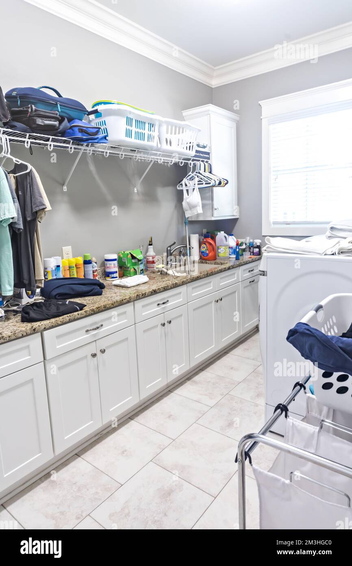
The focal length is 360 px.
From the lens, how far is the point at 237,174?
3932 mm

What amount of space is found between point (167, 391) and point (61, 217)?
4.97ft

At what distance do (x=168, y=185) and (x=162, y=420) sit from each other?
6.98 feet

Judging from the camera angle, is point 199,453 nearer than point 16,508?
No

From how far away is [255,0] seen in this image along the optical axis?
2555 millimetres

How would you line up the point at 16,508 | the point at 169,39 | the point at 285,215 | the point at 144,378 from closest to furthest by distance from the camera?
the point at 16,508, the point at 144,378, the point at 169,39, the point at 285,215

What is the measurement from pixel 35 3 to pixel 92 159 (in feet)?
3.19

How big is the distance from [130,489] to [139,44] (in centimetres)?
323

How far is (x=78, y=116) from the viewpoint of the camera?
220cm

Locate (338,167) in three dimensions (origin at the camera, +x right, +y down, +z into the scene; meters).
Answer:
(1.51, -1.07, 3.31)

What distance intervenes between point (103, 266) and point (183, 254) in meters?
1.07

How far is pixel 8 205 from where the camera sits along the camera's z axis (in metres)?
1.79

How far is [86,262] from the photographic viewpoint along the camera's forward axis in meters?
2.62

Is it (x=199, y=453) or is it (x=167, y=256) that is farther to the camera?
(x=167, y=256)

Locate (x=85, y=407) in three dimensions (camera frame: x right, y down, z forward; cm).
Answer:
(-52, 72, 205)

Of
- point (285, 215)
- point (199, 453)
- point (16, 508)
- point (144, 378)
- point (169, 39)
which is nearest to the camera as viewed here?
point (16, 508)

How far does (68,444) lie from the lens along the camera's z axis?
6.49 feet

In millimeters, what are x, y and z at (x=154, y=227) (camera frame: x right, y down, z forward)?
(-201, -517, 3305)

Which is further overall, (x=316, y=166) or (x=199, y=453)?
(x=316, y=166)

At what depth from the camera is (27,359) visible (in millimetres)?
1734

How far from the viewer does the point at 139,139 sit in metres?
2.53

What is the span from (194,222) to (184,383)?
1725 millimetres

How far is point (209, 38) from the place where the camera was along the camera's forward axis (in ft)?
10.2
